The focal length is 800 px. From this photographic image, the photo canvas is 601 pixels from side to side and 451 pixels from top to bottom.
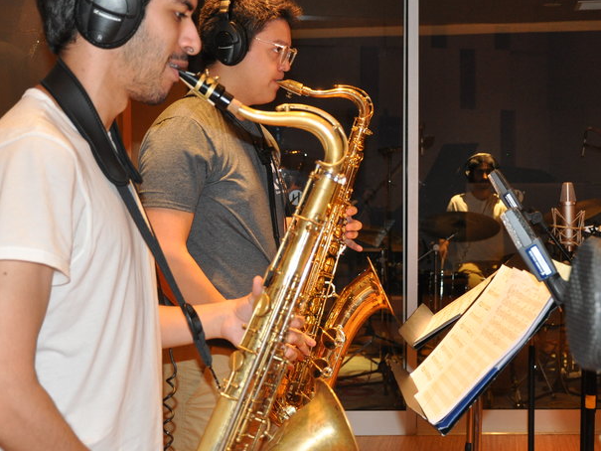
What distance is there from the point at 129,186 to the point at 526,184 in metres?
4.22

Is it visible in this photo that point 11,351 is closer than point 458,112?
Yes

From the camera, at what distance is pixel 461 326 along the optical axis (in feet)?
7.16

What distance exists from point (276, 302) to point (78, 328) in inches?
31.0

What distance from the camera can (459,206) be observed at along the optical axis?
518cm

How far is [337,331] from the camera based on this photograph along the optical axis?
3162mm

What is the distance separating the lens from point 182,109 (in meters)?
2.38

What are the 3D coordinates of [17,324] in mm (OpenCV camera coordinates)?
(-380, 132, 1075)

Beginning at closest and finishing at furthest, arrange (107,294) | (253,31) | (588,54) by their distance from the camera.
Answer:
(107,294)
(253,31)
(588,54)

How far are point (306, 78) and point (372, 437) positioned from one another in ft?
7.63

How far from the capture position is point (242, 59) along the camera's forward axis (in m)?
2.60

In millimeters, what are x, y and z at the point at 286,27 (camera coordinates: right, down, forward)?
(-47, -669, 2670)

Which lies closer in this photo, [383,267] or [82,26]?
[82,26]

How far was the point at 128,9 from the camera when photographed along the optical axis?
1336 millimetres

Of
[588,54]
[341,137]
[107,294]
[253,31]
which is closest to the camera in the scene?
[107,294]

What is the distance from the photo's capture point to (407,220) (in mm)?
5159

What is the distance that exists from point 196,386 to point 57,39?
130 centimetres

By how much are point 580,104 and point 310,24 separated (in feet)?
6.02

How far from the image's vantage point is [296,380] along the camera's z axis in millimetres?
2703

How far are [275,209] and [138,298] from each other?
1.21m

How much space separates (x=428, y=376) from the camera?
2.11 meters

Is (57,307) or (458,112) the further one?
(458,112)

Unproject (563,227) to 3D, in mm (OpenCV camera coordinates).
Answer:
(903, 8, 2728)
